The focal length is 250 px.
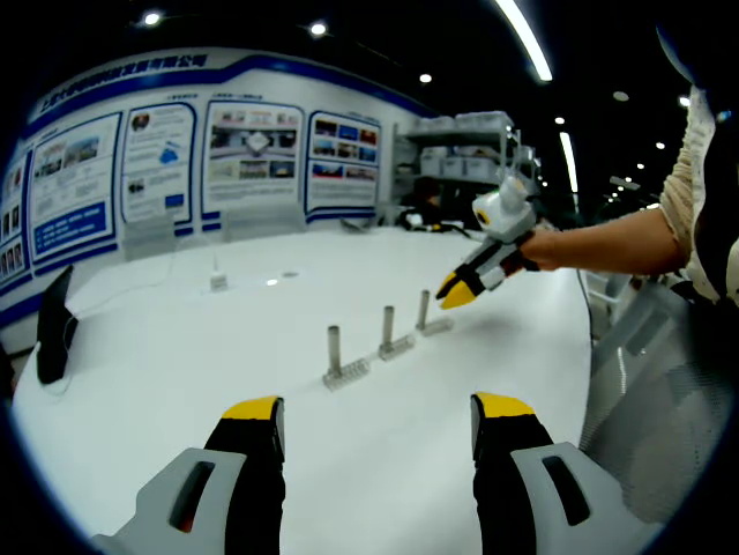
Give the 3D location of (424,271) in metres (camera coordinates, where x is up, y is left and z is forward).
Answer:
(0.033, -0.134, 0.631)

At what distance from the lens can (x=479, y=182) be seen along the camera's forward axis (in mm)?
2148

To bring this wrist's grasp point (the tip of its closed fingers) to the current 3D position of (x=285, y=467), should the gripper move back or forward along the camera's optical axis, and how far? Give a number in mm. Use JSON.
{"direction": "forward", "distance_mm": 21}

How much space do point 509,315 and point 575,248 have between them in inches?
7.61

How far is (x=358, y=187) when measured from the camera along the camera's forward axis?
8.369 feet

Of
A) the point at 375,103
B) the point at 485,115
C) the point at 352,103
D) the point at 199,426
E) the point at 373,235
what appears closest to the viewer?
the point at 199,426

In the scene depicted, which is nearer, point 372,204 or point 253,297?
point 253,297

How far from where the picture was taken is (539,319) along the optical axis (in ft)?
1.252

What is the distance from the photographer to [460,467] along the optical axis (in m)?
0.141

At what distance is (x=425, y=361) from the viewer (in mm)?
276

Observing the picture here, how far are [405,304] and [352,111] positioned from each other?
2.589m

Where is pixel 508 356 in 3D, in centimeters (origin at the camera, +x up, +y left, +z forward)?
(-9.7, -18.0, 28.0)

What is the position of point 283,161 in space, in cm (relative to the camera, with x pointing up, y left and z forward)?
(111.0, 81.5, 192.4)

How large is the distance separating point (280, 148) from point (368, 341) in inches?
85.78

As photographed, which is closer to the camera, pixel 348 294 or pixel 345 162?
pixel 348 294

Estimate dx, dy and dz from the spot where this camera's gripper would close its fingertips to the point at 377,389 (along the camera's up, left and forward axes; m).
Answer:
(-0.048, 0.000, 0.116)

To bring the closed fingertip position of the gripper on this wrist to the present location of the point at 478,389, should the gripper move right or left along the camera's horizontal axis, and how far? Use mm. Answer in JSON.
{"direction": "right", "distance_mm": 109}

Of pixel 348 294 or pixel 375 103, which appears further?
pixel 375 103

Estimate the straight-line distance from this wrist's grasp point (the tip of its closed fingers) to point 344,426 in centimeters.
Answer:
9.7

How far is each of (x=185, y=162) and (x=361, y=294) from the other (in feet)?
6.514

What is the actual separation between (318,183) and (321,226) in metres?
0.439

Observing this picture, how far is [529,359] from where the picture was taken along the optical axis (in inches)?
10.68

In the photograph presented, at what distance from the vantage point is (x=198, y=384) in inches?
7.76

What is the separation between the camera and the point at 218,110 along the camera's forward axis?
1.349 m

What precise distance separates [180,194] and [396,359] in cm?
209.5

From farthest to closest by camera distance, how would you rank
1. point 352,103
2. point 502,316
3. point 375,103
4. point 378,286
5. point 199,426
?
1. point 375,103
2. point 352,103
3. point 378,286
4. point 502,316
5. point 199,426

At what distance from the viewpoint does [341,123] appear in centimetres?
214.2
